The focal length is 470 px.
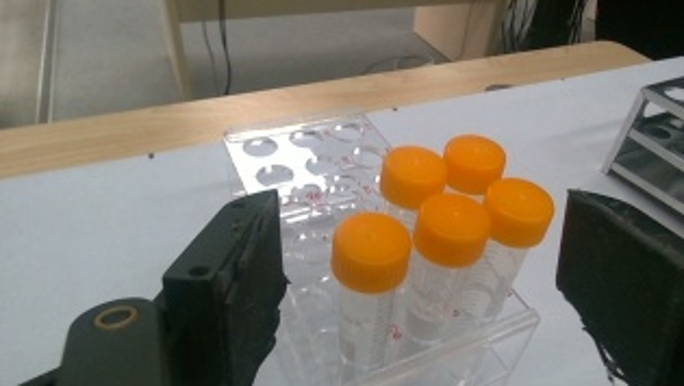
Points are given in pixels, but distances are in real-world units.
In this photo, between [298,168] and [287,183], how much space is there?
12 millimetres

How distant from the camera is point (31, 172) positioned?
1.184ft

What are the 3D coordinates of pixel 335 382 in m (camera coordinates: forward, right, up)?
(0.144, -0.002, -0.059)

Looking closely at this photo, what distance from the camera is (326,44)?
7.045 ft

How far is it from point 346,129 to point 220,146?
0.451 ft

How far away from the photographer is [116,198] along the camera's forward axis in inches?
12.27

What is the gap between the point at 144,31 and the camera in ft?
7.323

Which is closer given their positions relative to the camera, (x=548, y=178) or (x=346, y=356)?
(x=346, y=356)

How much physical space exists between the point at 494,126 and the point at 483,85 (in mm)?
119

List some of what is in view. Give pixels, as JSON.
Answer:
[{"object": "clear rack", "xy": [409, 367]}]

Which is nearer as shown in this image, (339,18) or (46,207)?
(46,207)

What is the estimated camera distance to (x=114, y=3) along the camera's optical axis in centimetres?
247.9

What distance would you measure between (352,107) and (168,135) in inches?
6.51

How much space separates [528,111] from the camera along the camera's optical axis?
42.3cm

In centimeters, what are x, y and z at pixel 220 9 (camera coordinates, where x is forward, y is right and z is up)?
(142.3, -35.1, 53.3)

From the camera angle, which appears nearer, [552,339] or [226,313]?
[226,313]

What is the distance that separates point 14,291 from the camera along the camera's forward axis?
9.96 inches

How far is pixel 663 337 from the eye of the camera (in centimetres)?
6.9
